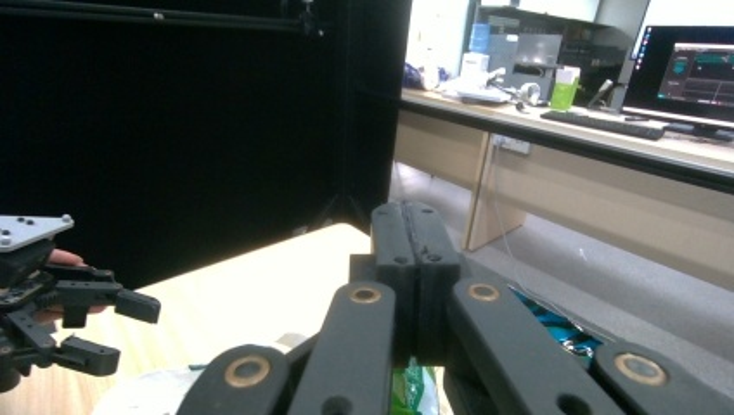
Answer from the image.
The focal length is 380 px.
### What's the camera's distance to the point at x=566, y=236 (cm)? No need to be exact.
The point at x=566, y=236 sits about 224 cm away.

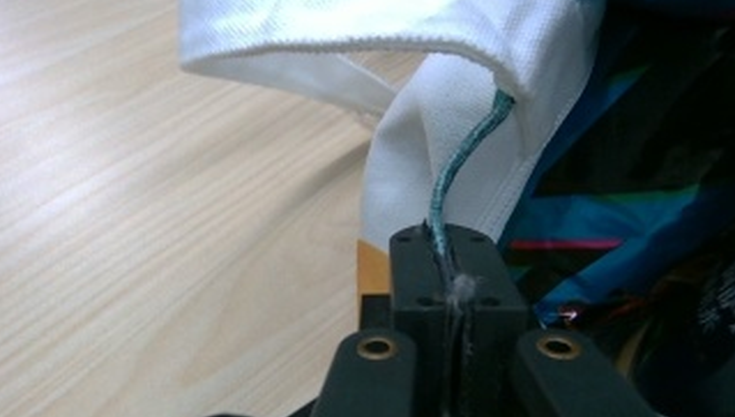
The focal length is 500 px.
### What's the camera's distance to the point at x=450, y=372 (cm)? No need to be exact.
The point at x=450, y=372 sits about 8 cm away.

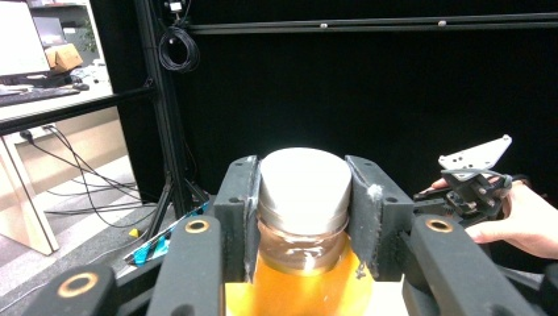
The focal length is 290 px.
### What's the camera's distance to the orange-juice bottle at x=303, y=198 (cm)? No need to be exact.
The orange-juice bottle at x=303, y=198 sits about 8 cm away.

